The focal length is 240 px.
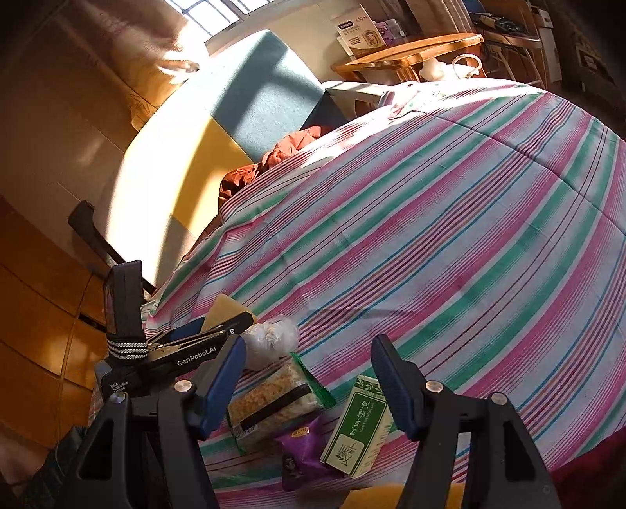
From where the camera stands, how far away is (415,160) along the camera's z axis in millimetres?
267

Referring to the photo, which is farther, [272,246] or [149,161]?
[149,161]

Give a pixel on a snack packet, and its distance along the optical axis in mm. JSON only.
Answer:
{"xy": [273, 399], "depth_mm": 184}

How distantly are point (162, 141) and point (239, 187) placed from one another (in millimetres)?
463

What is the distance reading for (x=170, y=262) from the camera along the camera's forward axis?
95.9 cm

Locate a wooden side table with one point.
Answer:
(411,54)

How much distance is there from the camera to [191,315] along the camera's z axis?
0.331 m

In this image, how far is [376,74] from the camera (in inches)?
24.65

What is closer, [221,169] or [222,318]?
[222,318]

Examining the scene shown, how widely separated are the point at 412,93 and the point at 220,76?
25.09 inches

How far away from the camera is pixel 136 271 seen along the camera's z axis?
160 millimetres

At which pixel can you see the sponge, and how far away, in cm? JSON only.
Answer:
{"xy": [225, 309], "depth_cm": 26.4}

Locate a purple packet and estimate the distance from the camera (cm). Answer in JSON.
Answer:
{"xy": [303, 450], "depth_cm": 14.0}

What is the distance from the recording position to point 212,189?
0.815 meters

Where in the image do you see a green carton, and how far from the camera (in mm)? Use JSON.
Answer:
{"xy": [358, 424], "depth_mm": 134}

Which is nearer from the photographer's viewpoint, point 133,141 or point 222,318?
point 222,318

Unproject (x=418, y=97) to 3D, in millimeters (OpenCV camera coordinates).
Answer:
(224, -357, 354)

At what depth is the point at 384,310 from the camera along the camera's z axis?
7.89 inches

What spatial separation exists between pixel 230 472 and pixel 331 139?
52.3 centimetres

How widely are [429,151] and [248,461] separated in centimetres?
42.2

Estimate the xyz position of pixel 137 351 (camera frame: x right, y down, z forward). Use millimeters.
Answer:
(-133, 61, 146)

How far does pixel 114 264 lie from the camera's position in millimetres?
965
